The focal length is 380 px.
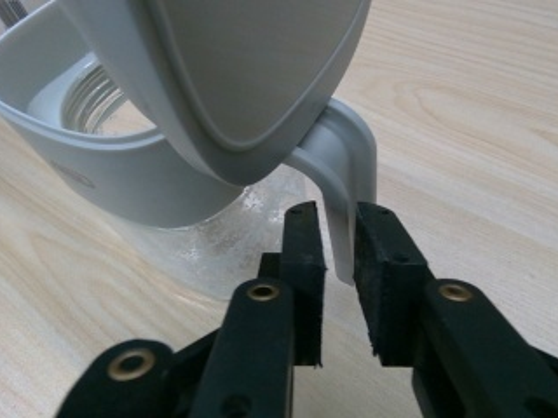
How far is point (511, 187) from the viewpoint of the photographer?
18.5 centimetres

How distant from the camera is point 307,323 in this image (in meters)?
0.076

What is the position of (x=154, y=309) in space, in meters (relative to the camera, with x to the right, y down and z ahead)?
(-0.056, 0.046, 0.176)

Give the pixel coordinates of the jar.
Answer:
[196,239]

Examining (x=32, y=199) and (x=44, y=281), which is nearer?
(x=44, y=281)

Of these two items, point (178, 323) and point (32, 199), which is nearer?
point (178, 323)

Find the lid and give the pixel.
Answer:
(248,79)

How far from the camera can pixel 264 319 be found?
63 mm

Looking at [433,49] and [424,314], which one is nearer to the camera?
[424,314]

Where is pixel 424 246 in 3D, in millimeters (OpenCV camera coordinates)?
(68, 18, 174)

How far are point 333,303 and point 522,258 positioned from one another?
0.089 metres

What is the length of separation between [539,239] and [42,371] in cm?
22.9

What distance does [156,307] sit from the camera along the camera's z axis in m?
0.176

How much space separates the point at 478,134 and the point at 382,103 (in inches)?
2.29

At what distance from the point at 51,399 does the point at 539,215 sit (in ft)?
0.764

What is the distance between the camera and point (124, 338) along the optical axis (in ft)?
0.559

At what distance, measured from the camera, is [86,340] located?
0.565 ft

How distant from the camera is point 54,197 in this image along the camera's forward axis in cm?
22.0

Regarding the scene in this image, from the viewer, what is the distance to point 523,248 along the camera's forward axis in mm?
168
